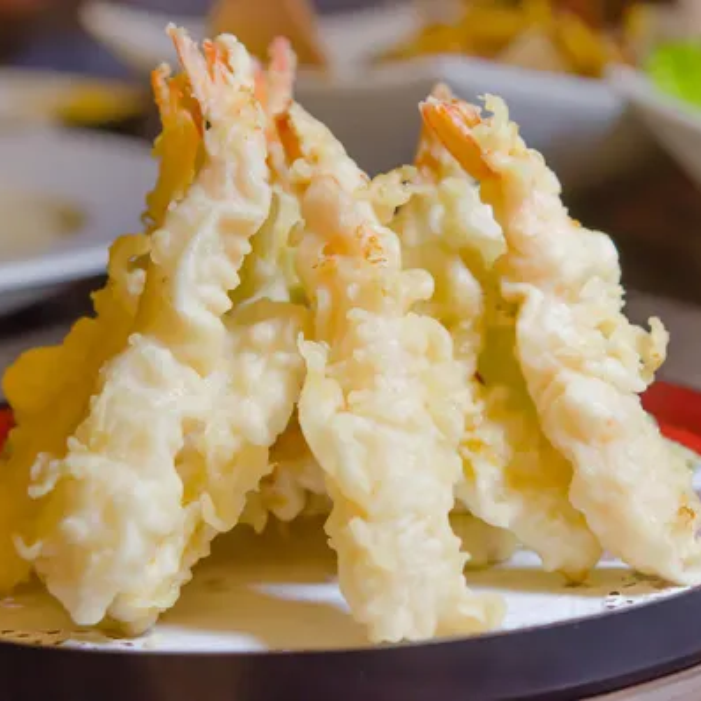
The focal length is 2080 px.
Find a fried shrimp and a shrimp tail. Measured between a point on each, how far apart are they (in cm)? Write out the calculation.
Fried shrimp: pixel (175, 385), depth: about 46.2 cm
Shrimp tail: pixel (458, 133), depth: about 47.7 cm
Offset across the image: about 8.5 cm
Depth offset = 47.7 - 46.2 = 1.5 cm
Straight-line distance = sqrt(offset across the image^2 + depth offset^2) = sqrt(8.5^2 + 1.5^2) = 8.6 cm
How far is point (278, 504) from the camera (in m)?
0.48
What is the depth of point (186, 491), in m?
0.46
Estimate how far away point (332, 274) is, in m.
0.47
